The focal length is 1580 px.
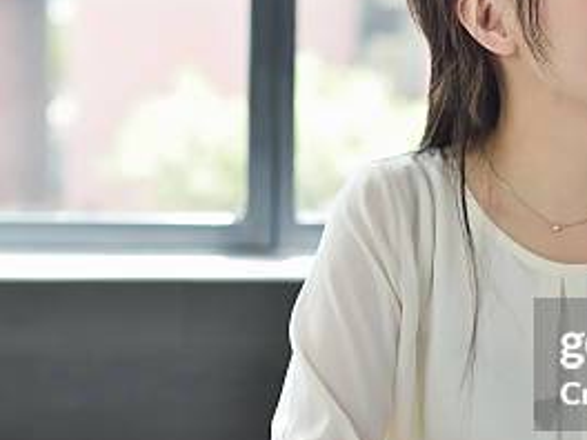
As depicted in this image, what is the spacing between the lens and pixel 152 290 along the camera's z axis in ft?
8.31

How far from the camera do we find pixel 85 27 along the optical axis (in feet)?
9.39

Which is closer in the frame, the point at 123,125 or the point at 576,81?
the point at 576,81

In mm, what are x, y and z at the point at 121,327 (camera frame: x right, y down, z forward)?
(-273, 171, 2532)

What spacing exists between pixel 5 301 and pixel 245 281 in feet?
1.24

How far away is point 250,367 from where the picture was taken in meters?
2.54

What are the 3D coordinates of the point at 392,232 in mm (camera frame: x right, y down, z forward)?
(109, 13, 1733)

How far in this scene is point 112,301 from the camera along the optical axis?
2.53 m

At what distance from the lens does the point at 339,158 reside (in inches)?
112

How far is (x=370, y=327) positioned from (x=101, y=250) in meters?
1.21

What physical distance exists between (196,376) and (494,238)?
3.00ft

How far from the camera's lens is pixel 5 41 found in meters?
2.83

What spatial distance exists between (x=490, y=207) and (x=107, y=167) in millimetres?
1237

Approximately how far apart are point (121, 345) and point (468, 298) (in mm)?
942

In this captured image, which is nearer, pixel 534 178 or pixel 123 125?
pixel 534 178

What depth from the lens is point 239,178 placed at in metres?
2.85

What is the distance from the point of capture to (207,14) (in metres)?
2.83

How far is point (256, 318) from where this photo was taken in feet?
8.36

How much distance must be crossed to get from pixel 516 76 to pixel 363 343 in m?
0.38

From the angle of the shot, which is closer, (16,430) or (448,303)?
(448,303)

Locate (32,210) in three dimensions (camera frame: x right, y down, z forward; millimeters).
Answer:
(-465, -18, 2857)
